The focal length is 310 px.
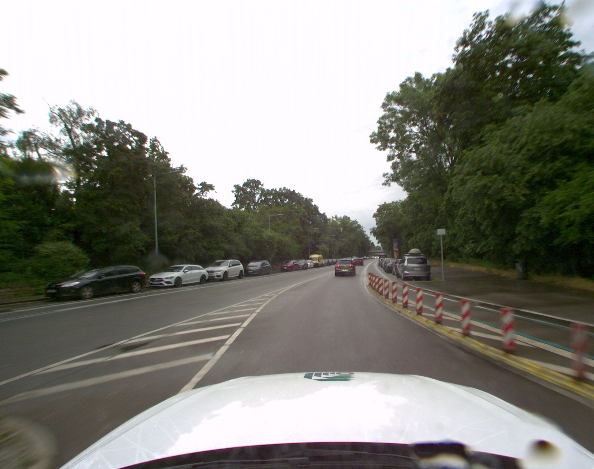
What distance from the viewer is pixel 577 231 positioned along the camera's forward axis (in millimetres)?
9689

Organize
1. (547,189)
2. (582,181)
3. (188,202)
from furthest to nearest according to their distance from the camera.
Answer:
1. (188,202)
2. (547,189)
3. (582,181)

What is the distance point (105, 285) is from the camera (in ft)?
50.4

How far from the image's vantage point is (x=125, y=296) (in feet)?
51.0

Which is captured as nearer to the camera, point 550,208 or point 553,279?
point 550,208

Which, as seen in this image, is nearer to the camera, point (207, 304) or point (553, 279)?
point (207, 304)

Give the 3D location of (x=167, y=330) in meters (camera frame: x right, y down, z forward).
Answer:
(-2.79, 2.08, 6.86)

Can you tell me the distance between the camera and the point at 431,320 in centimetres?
624

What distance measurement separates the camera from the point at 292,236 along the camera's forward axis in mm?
57947

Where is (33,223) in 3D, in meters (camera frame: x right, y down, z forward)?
(-14.47, -0.53, 18.52)

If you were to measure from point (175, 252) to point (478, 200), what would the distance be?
24539 millimetres

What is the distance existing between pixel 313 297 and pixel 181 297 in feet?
19.2

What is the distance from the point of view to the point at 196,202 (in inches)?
1205

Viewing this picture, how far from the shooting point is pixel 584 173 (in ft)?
33.0

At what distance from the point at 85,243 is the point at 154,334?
2047cm

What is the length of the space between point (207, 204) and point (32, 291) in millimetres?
16749

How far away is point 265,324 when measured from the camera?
7029 mm

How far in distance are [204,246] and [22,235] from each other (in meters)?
15.6

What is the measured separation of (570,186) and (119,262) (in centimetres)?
2770

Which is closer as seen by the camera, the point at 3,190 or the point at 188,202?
the point at 3,190

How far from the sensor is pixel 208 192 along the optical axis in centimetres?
3245

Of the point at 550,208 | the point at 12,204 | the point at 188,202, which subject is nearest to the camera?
the point at 550,208

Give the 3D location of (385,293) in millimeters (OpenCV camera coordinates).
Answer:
(3040, 1984, 10111)
